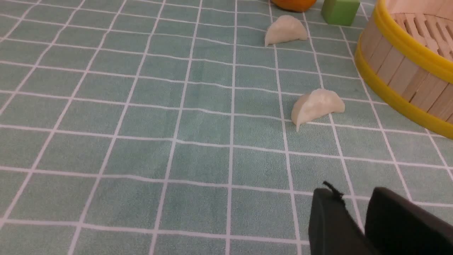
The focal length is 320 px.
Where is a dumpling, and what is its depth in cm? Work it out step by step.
Position in the image: (287, 30)
Endpoints: (282, 15), (286, 41)
Span in the image = sqrt((286 - 282)^2 + (41 - 15)^2) = 26 px
Real span ≈ 3.2 cm
Distance from the camera = focal length * real span / span in the image = 320 * 3.2 / 26 = 39.4 cm
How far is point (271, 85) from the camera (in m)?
0.338
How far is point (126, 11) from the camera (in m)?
0.405
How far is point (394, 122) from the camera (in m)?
0.323
